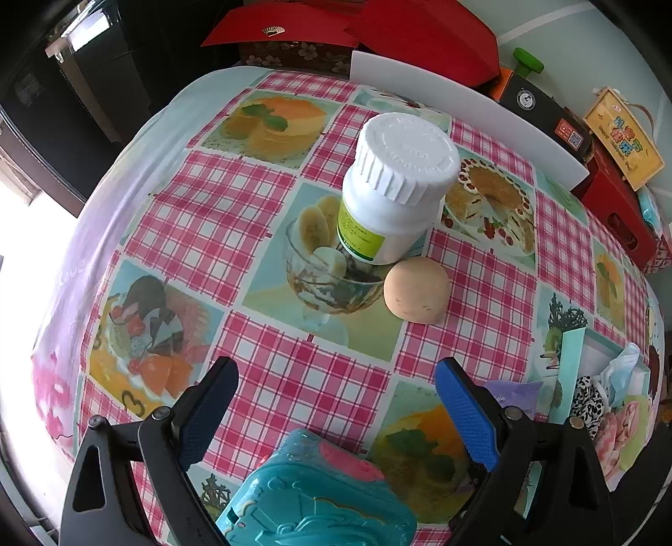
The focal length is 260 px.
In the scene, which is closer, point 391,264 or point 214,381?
point 214,381

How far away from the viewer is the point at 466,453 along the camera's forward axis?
0.497ft

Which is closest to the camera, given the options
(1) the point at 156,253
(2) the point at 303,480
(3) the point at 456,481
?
(2) the point at 303,480

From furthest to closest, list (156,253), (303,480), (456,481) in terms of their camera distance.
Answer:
1. (156,253)
2. (456,481)
3. (303,480)

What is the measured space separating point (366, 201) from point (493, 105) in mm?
307

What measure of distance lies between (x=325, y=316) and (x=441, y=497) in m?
0.177

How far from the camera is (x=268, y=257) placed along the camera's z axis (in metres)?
0.186

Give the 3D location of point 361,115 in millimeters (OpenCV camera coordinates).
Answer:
(29, -186, 231)

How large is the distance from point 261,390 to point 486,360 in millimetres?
171

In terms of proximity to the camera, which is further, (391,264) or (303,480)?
(391,264)

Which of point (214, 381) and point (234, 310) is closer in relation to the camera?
point (214, 381)

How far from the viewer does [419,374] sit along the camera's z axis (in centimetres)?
16.9

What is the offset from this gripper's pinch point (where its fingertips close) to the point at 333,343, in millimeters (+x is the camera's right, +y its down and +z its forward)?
(-1, 2, 42)

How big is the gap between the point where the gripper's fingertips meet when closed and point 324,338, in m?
0.043

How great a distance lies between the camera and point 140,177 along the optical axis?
197 millimetres

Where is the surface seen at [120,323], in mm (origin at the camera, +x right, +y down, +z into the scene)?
(-178, 29, 158)

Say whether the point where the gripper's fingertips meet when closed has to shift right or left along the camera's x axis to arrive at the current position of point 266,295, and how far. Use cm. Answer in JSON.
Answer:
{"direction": "left", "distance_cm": 4.9}

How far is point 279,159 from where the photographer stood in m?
0.210

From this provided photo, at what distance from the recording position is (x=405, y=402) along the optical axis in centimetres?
16.3

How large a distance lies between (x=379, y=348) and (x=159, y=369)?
0.165 meters

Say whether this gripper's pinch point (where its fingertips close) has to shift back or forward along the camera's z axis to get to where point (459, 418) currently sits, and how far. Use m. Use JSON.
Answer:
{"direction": "back", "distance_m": 0.046}

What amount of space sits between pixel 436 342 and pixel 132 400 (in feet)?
0.804

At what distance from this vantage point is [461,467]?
148 mm

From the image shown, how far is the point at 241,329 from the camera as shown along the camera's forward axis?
17.2 cm

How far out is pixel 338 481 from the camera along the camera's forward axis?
3.25 inches

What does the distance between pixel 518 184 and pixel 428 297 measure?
200 mm

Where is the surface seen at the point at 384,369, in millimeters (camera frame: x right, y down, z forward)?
(34, 56, 169)
